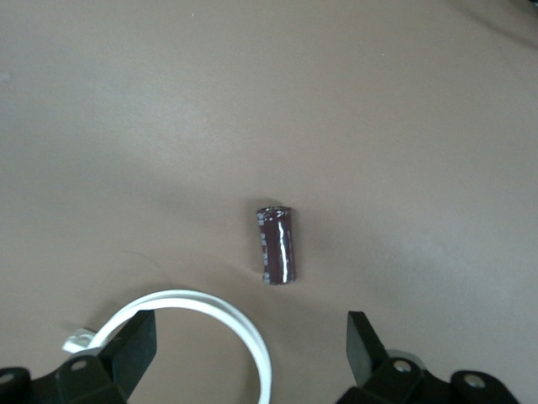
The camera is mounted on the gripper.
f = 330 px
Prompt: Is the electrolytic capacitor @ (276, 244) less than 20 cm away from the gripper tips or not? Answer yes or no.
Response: yes

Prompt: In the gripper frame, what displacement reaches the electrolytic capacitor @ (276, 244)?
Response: right 1.4 cm, up 2.2 cm, forward 10.2 cm

